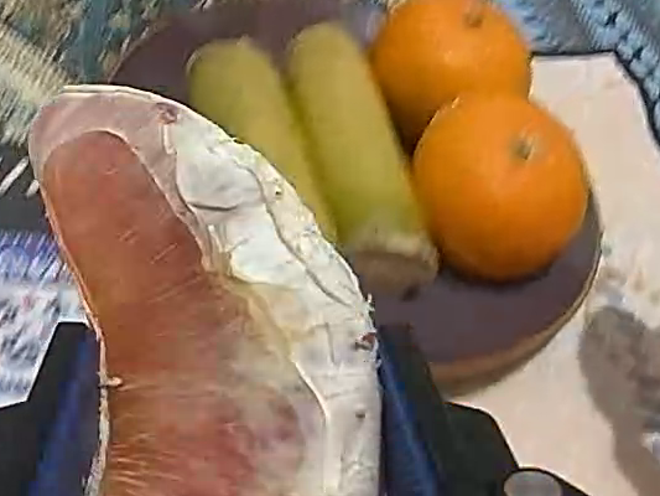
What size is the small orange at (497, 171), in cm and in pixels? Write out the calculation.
Actual span ≈ 6.4 cm
Edges: (475, 95), (528, 276)
Apparent span = √((528 − 475)² + (276 − 95)²) = 189 px
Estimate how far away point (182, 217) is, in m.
0.116
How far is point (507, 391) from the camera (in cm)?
23.4
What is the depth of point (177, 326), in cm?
10.9
